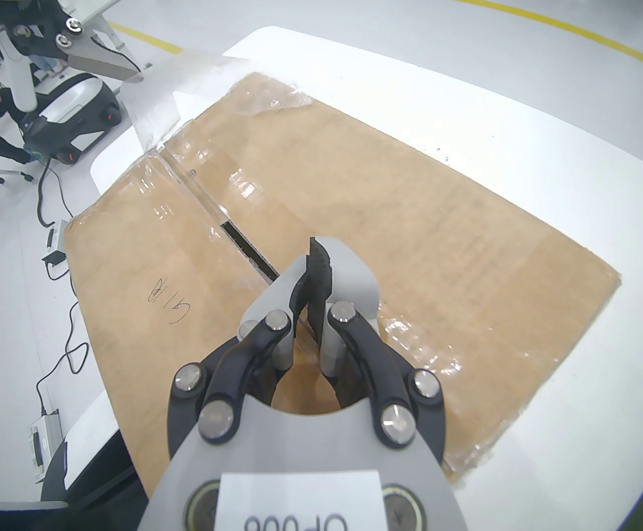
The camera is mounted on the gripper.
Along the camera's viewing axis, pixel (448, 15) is 1395 millimeters out.
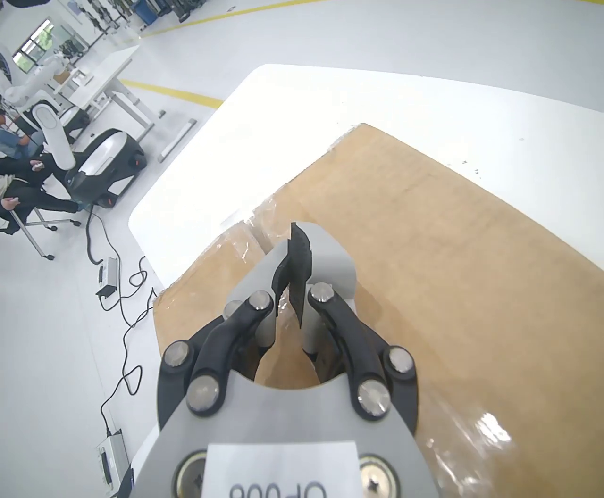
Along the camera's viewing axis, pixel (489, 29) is 1072 millimeters out.
